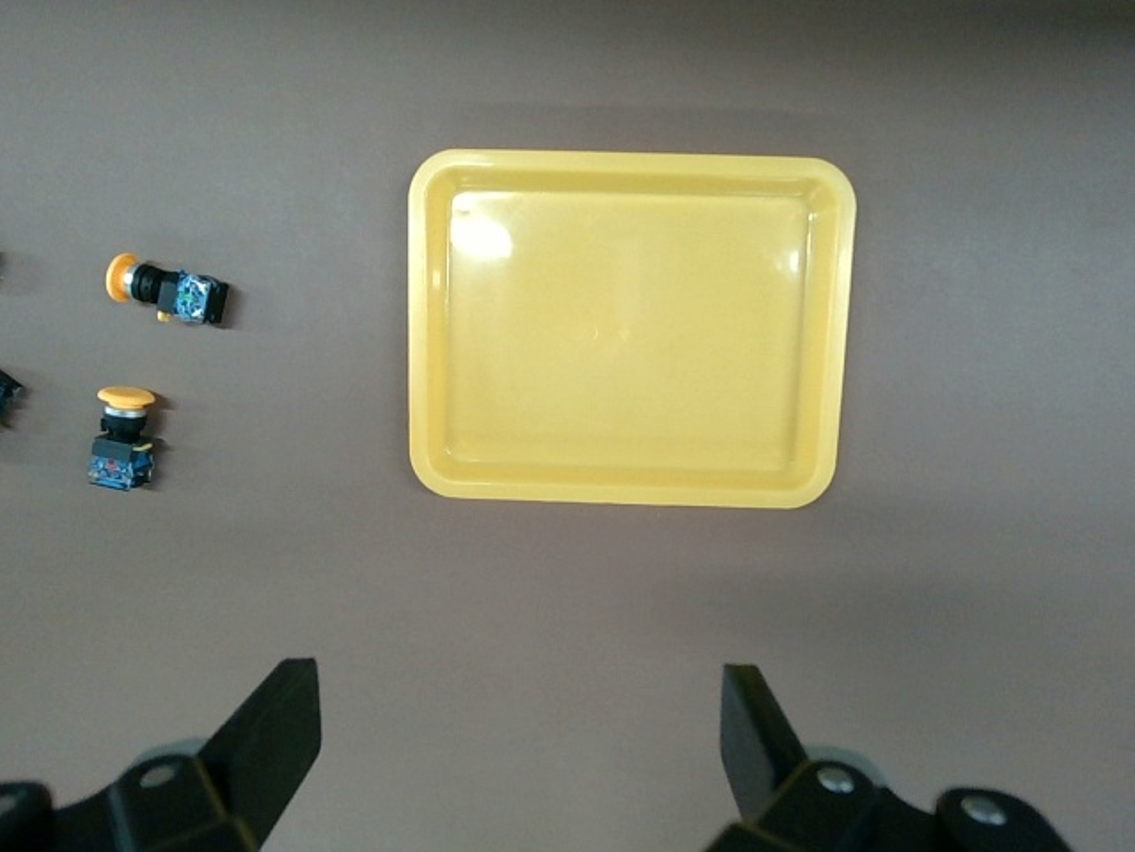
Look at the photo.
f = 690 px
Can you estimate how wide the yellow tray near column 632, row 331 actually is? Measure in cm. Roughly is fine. 34cm
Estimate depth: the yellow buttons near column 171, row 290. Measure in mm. Roughly 530mm from the viewpoint.
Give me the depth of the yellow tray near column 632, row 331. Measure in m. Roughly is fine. I'd say 0.55m.
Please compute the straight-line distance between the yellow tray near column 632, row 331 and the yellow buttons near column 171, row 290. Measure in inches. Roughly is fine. Somewhere around 14in.
